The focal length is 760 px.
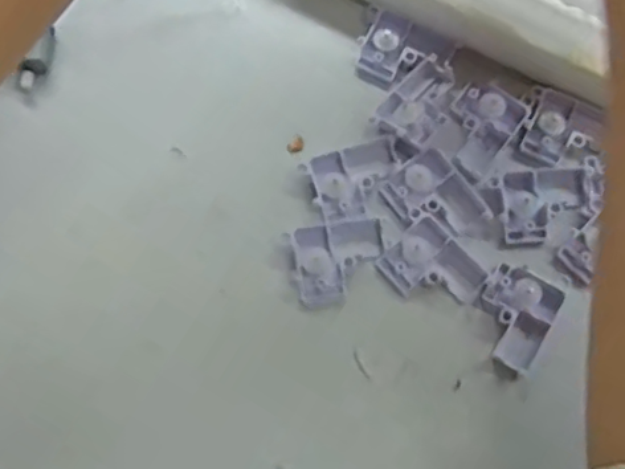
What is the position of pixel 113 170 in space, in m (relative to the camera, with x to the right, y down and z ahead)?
(-0.101, -0.033, 0.391)

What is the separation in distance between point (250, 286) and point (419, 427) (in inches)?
4.11

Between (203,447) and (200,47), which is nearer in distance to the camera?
(203,447)

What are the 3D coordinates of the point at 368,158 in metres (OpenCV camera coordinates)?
(0.029, -0.039, 0.384)

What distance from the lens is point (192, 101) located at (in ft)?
1.328

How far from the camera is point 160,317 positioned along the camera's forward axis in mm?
368

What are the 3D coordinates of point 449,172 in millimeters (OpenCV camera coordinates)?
(69, -31, 378)

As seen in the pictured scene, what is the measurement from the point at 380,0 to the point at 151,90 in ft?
0.427

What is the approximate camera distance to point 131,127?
0.398 meters

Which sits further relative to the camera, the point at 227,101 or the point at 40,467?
the point at 227,101

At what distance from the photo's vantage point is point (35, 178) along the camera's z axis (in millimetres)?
389

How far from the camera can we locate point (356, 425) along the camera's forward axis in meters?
0.356

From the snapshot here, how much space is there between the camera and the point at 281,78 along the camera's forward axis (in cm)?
40.6

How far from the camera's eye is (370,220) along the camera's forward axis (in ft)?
1.231

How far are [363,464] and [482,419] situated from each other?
0.196 ft

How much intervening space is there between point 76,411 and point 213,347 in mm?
69

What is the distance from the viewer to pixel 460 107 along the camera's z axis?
1.284 feet

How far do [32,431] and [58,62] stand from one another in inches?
7.47

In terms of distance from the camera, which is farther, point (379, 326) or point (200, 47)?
point (200, 47)

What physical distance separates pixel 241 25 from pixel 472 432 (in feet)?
0.802

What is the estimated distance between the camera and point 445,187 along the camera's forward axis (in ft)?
1.268
